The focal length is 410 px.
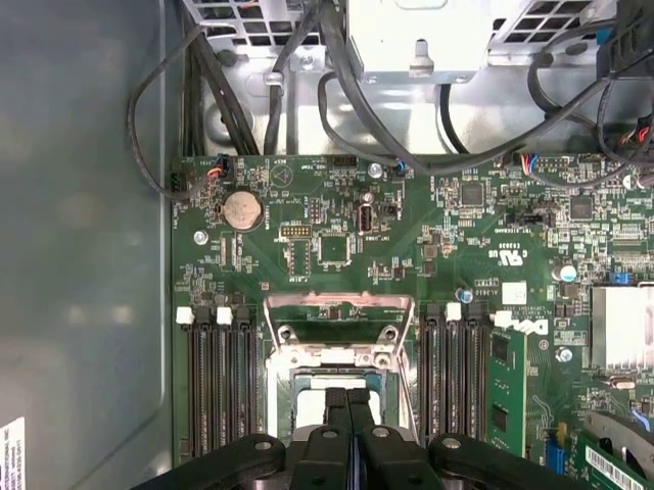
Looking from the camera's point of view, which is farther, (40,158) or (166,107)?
(166,107)

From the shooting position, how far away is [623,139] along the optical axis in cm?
21.0

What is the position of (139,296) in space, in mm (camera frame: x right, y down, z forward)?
(-87, 22, 191)

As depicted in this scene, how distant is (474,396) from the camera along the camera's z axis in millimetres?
214

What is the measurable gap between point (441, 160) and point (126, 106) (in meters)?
0.156

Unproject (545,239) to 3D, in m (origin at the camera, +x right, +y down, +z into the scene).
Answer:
(0.118, -0.005, 0.215)

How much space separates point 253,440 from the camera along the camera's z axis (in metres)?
0.108

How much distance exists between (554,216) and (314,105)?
0.145 meters

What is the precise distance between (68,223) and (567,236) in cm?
23.1

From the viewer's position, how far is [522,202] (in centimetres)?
21.6

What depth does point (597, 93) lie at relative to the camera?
0.695 feet

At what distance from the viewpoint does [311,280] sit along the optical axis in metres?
0.218

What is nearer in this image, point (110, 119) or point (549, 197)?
point (110, 119)

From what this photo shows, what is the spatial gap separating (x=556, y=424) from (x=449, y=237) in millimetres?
115

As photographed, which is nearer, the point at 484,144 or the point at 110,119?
the point at 110,119

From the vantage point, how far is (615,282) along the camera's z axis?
0.685 feet

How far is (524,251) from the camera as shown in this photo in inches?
8.48

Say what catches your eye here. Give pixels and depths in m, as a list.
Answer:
- green board (338, 224): 0.218 m
- cover (342, 302): 0.218 m
